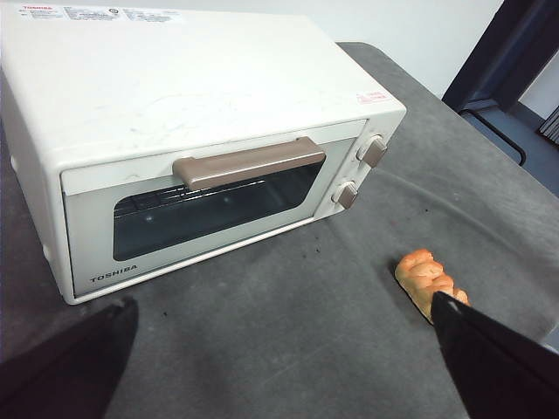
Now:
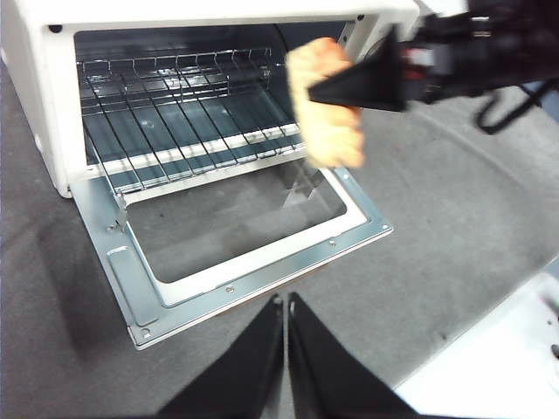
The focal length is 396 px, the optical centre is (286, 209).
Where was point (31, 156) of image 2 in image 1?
[37, 260]
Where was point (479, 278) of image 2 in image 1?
hidden
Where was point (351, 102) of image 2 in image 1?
moved
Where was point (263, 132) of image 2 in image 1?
[263, 221]
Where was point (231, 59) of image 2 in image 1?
hidden
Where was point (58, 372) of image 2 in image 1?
out of view
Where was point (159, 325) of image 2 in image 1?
out of view
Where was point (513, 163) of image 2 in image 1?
[504, 229]
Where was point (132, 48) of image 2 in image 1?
hidden
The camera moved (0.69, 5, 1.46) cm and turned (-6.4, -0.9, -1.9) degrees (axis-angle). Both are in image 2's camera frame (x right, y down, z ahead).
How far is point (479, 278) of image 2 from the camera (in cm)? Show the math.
In image 1: hidden, so can't triangulate
Estimated depth ~ 50.4 cm
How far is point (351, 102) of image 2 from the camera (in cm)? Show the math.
In image 1: it moved, so can't triangulate
Estimated depth ~ 29.5 cm
